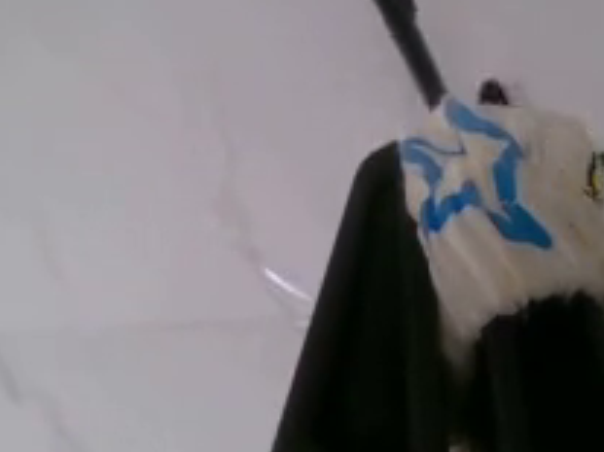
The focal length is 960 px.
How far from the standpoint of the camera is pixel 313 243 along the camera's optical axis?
1.244 m

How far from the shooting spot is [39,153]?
1454 mm

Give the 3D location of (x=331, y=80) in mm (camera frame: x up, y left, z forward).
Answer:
(206, -42, 1332)

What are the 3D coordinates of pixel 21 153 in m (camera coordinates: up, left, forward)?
(0.112, 0.424, 1.466)

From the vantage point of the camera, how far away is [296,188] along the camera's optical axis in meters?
1.289

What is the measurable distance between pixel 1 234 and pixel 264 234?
0.414 metres

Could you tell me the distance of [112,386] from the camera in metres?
1.272

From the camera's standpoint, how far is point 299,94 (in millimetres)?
1342

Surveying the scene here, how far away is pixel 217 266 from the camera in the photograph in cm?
128.6

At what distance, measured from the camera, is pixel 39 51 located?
1.528 meters

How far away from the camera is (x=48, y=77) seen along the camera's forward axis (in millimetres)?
1501

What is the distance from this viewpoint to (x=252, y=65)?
54.45 inches

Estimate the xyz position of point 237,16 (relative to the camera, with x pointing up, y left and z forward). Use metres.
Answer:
(0.316, 0.095, 1.426)
